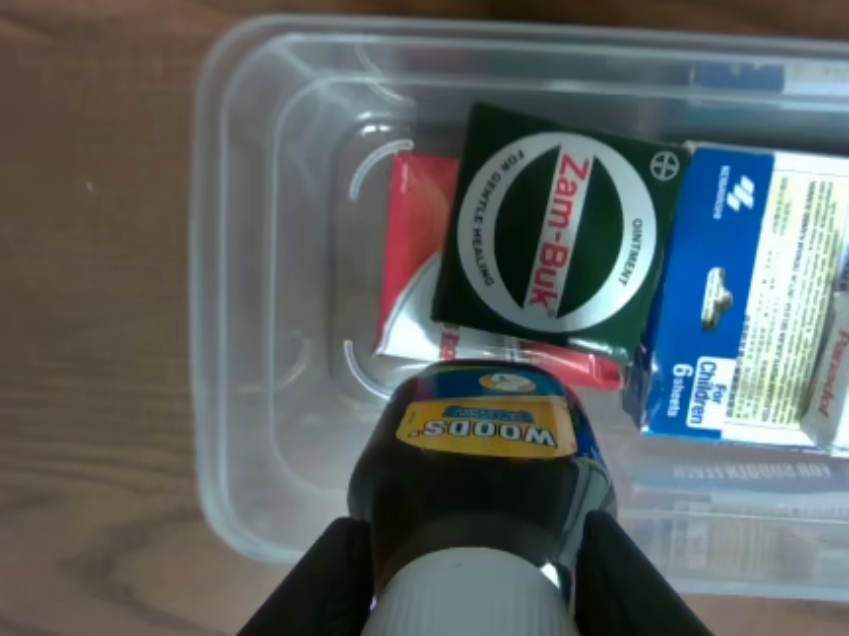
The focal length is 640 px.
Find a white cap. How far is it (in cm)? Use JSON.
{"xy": [469, 619], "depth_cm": 7.3}
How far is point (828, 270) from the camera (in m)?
0.214
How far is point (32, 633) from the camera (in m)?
0.276
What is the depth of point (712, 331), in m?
0.218
